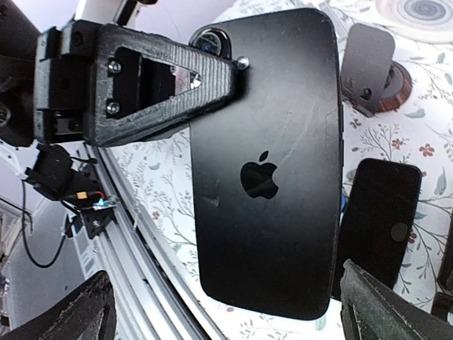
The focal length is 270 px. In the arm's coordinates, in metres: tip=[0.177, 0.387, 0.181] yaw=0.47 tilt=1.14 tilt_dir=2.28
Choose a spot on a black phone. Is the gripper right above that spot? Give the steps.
Black phone: pixel (377, 221)
Where the gripper would land: (263, 293)
Error right in the picture ≈ 0.073 m
Error up in the picture ≈ 0.059 m
Picture right, in the arm's axes = (cos(yaw), sin(yaw)) = (cos(0.47), sin(0.47)) = (0.892, 0.453)
Picture up, in the arm's axes = (-sin(yaw), cos(yaw)) = (-0.453, 0.892)
Move = error right × picture right + error up × picture up = 0.073 × (0.892, 0.453) + 0.059 × (-0.453, 0.892) = (0.038, 0.086) m
Goal = tip + move = (0.177, 0.387) + (0.038, 0.086) = (0.215, 0.473) m
Distance to move = √(0.038² + 0.086²) = 0.094 m
Lined up (within 0.02 m)? 0.094 ≥ 0.02, so no
